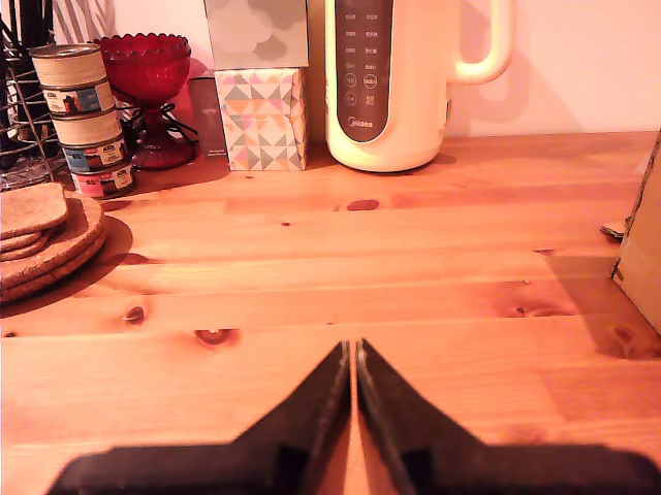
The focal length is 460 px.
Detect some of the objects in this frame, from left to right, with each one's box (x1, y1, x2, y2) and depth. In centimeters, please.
1. round cork trivet: [0, 192, 103, 293]; 41.8 cm
2. round cork trivet: [0, 229, 106, 302]; 37.1 cm
3. round cork trivet: [0, 232, 42, 253]; 37.3 cm
4. round cork trivet: [0, 229, 53, 261]; 37.5 cm
5. round cork trivet: [0, 183, 68, 239]; 40.6 cm
6. black wire basket: [0, 23, 66, 191]; 59.1 cm
7. small tin can: [29, 43, 106, 88]; 44.9 cm
8. small tin can: [42, 78, 115, 117]; 47.9 cm
9. small tin can: [53, 107, 122, 146]; 50.0 cm
10. small tin can: [61, 133, 128, 173]; 51.0 cm
11. small tin can: [71, 163, 136, 199]; 53.8 cm
12. red glass goblet: [96, 33, 195, 170]; 53.6 cm
13. cardboard box: [188, 70, 227, 158]; 58.7 cm
14. cardboard box: [206, 0, 309, 70]; 54.3 cm
15. geometric patterned box: [215, 68, 307, 170]; 57.5 cm

